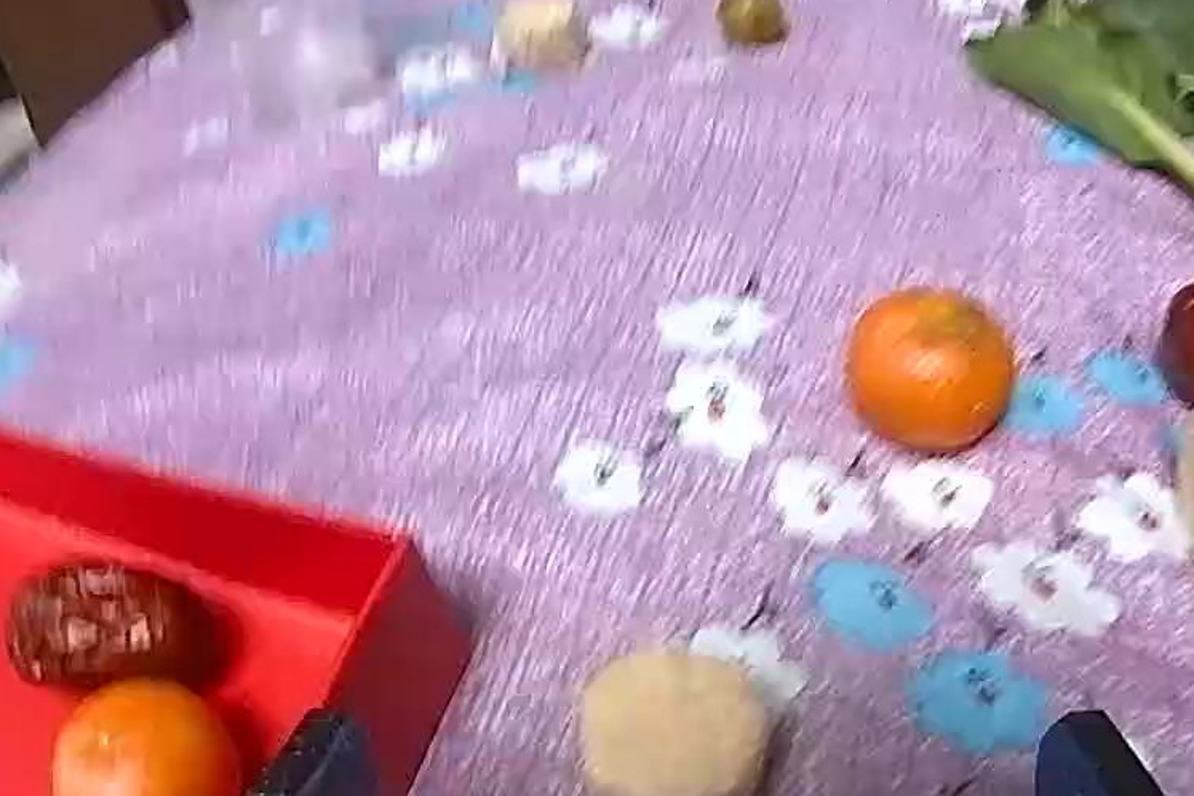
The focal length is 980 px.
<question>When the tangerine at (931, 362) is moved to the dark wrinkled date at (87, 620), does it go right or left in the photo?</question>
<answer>left</answer>
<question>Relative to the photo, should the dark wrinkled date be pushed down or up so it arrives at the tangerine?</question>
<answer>up</answer>
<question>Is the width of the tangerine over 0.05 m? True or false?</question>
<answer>False.</answer>
